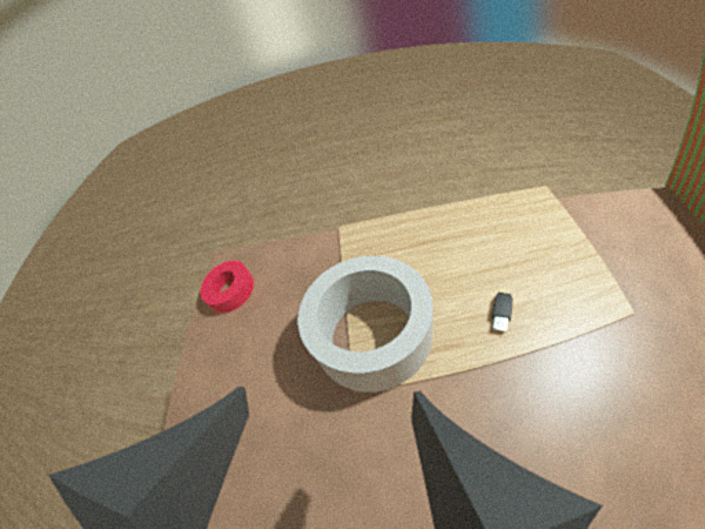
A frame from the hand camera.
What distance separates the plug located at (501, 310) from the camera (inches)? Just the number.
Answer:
10.0
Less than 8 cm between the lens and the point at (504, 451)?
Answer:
No.
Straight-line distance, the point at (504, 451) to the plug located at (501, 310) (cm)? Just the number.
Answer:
12.2
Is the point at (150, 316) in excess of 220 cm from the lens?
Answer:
No.
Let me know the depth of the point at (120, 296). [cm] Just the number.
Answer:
140.0
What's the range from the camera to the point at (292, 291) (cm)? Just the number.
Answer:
33.6
